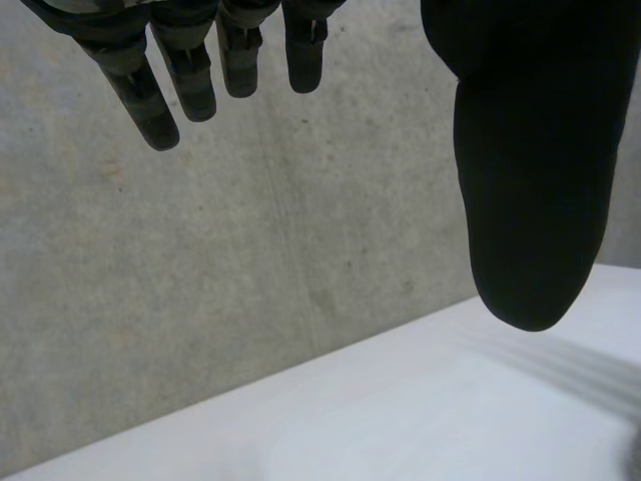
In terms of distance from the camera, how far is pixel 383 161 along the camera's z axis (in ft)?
2.464

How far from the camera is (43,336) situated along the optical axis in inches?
22.94

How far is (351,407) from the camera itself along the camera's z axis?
550 mm

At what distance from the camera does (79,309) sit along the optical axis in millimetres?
596

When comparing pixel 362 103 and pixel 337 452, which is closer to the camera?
pixel 337 452

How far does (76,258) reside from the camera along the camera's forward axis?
590 millimetres

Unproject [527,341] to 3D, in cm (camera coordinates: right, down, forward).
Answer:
(32.8, 15.5, 62.3)

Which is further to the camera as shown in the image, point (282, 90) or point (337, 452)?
point (282, 90)

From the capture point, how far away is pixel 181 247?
0.640m

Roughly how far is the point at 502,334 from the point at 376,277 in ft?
0.792

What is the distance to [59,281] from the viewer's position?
585 mm

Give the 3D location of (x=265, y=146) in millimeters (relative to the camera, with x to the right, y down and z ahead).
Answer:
(-95, -166, 674)

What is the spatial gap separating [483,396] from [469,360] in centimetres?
9.6

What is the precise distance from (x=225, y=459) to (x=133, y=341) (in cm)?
24.8

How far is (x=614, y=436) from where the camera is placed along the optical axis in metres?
0.396

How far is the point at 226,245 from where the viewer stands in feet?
2.179

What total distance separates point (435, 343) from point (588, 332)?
234 mm

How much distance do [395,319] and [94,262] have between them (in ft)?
1.779

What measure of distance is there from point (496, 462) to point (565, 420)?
102 millimetres

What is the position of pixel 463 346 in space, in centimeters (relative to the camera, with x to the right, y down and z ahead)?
(23.5, 17.0, 65.0)
